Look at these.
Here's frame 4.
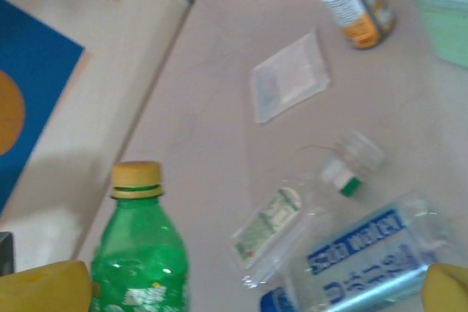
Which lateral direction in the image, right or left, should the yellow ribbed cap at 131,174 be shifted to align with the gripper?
Right.
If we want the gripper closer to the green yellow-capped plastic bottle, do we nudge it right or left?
Left.
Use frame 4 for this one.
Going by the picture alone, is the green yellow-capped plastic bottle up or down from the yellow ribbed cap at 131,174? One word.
Down.
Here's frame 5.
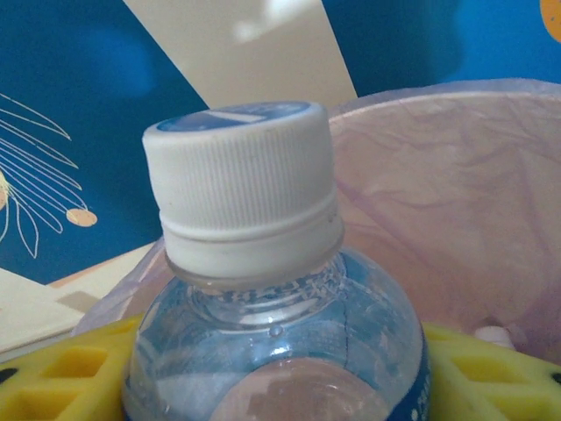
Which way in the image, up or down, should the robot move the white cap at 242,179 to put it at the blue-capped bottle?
Down.
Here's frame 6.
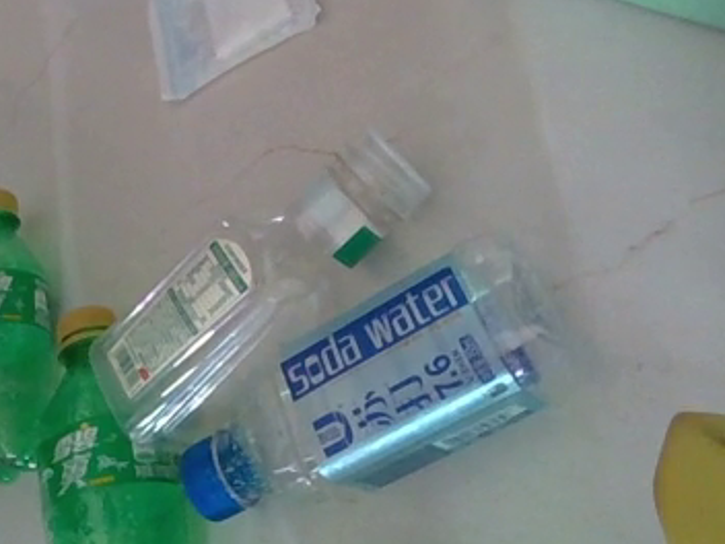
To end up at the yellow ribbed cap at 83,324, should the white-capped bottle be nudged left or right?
Left.
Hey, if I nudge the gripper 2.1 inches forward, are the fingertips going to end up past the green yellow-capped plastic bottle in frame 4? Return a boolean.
False
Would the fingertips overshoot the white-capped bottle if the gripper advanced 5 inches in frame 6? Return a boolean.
False
